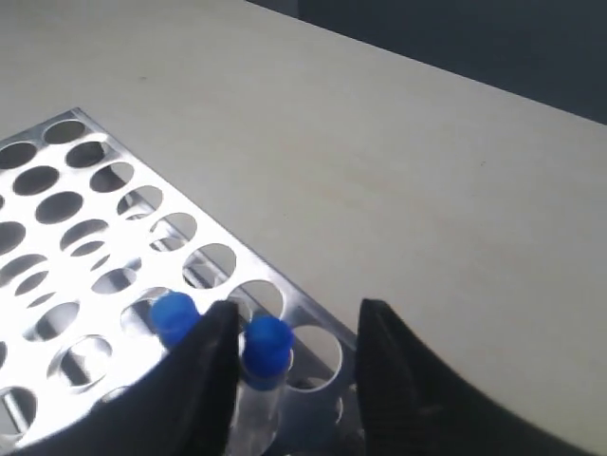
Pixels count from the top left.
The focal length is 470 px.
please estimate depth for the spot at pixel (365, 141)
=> approximately 36.8 cm
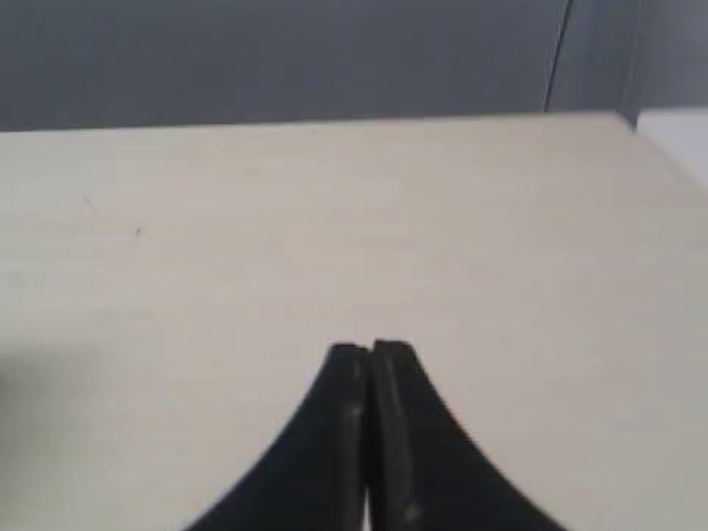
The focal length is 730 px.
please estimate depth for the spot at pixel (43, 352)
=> approximately 42.1 cm
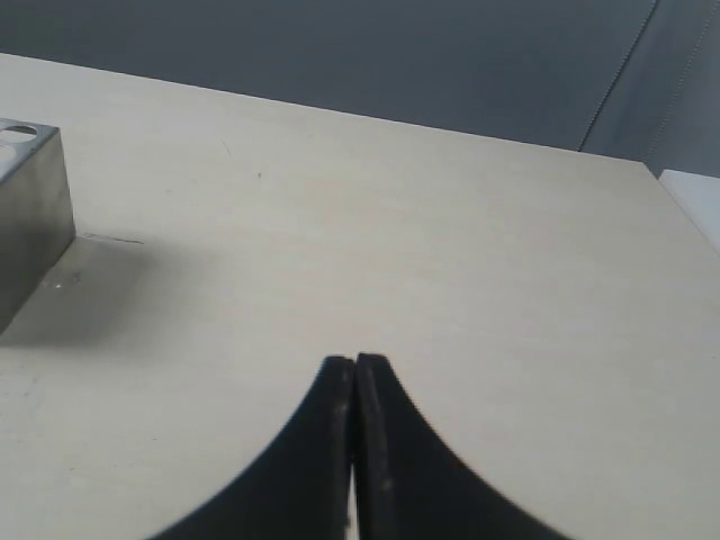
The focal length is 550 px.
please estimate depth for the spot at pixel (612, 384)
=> approximately 37.6 cm
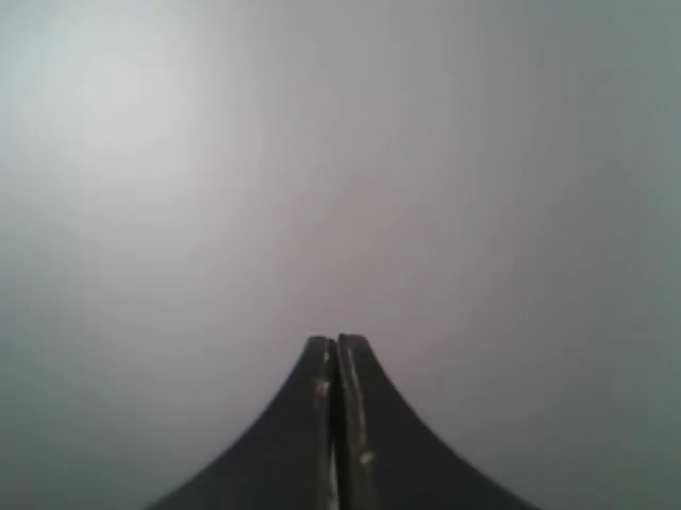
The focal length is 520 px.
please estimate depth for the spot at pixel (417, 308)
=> approximately 32.3 cm
